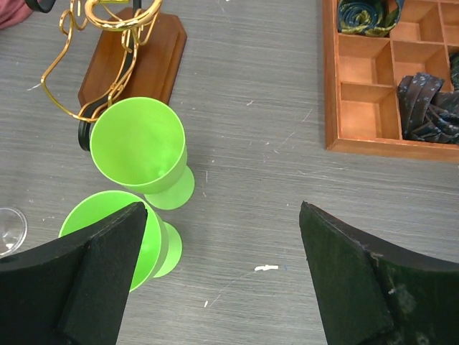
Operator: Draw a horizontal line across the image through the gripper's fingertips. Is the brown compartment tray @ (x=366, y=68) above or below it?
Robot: above
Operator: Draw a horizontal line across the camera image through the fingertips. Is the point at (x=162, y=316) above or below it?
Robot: below
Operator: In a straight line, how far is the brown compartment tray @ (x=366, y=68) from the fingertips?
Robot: 436 millimeters
